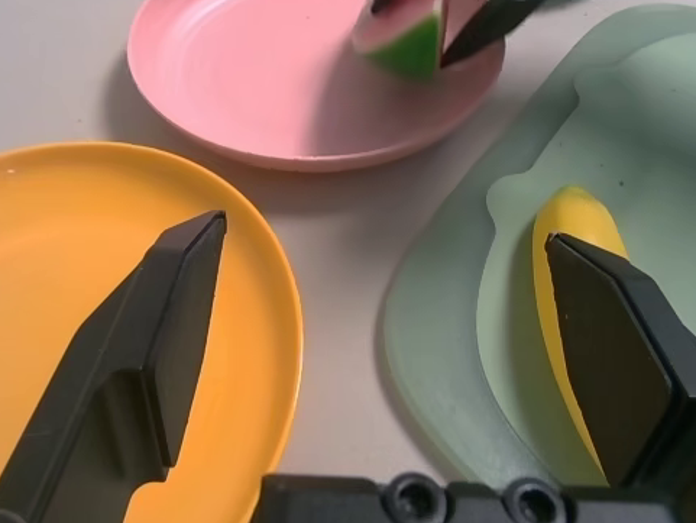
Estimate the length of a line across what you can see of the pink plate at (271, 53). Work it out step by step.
Physical span ≈ 19.6 cm
Edges: (128, 53), (504, 53)
Apparent span = 504 − 128 = 376 px
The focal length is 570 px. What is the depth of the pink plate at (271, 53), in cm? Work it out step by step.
Distance from the camera = focal length × physical span / apparent span = 570 × 19.6 / 376 = 29.7 cm
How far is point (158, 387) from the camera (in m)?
0.082
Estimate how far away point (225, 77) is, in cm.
31.7
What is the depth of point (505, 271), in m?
0.238
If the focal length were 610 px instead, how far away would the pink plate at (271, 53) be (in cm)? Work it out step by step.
Distance from the camera = focal length × physical span / apparent span = 610 × 19.6 / 376 = 31.8 cm
